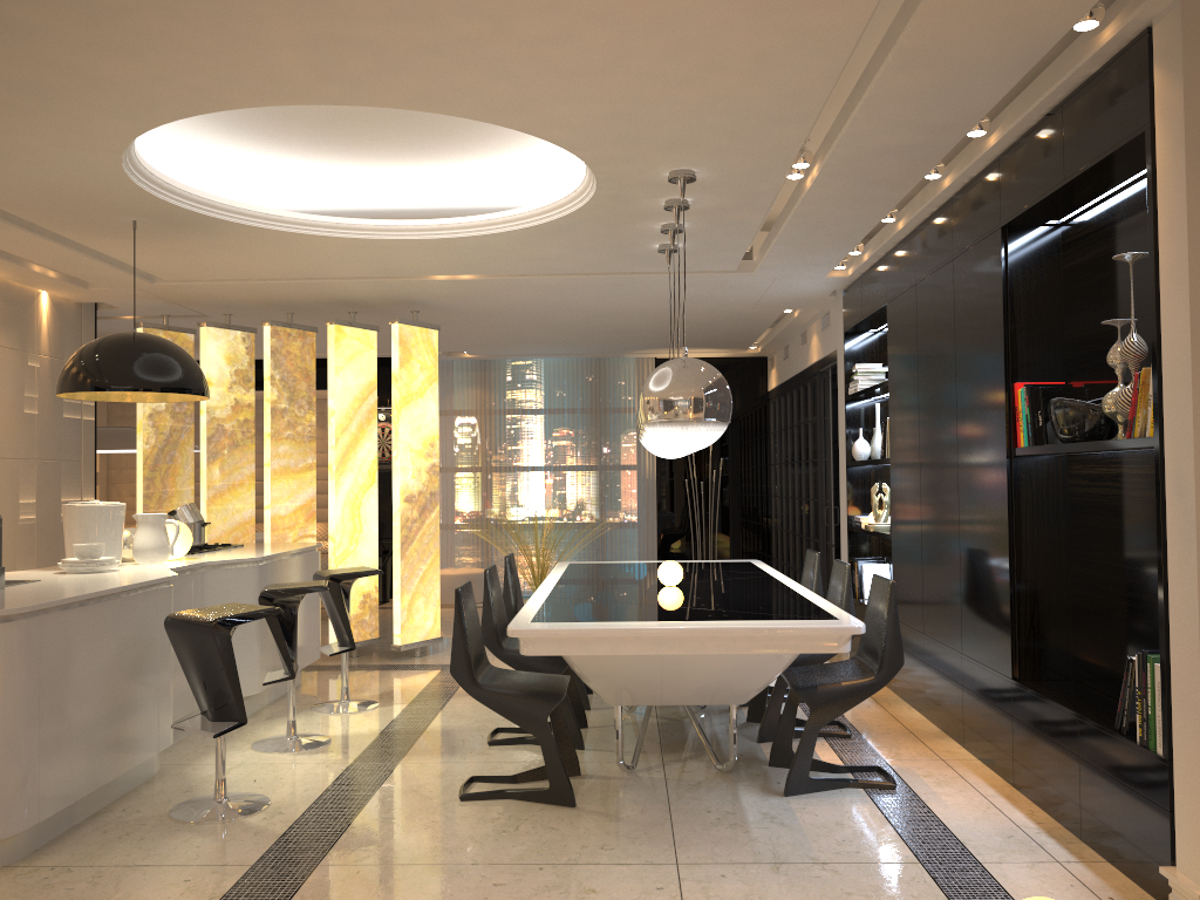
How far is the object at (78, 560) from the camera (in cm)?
484.8
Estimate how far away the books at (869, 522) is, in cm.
718.8
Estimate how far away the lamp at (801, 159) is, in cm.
470.8
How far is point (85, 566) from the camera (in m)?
4.832
